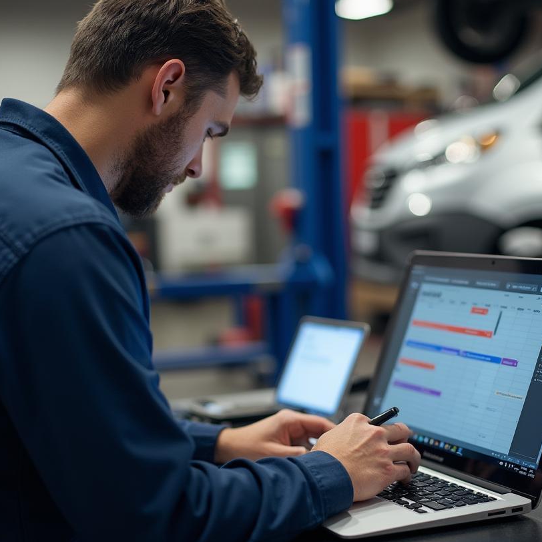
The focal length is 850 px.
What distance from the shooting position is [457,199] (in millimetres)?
4380

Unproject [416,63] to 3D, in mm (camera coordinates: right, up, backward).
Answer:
(1829, 2619, -10783)

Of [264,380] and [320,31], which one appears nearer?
[320,31]

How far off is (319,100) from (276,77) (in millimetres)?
4313

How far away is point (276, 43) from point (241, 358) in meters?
6.56

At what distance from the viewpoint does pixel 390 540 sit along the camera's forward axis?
92cm

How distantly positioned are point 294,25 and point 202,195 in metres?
5.35

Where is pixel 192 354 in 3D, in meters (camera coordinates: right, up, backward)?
(-0.45, -0.48, -4.88)

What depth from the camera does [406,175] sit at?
15.5 feet

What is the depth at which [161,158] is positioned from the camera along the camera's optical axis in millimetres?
1130

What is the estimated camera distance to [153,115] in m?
1.08

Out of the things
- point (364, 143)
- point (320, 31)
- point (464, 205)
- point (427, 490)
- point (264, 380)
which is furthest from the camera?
point (364, 143)

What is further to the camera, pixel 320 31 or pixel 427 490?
pixel 320 31

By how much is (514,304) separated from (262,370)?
4373 mm

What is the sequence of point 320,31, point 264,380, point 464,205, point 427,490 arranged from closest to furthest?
point 427,490 → point 320,31 → point 464,205 → point 264,380

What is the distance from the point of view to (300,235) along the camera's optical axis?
12.5ft

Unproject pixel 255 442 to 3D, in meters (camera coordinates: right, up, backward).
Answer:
(-0.02, -0.25, -1.24)

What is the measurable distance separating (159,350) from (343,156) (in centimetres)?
325

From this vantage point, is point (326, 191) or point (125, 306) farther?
point (326, 191)

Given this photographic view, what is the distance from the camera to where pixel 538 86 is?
175 inches

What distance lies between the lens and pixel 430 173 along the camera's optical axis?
4.59m

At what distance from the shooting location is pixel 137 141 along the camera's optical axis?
3.58ft

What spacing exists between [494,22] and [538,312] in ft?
14.7
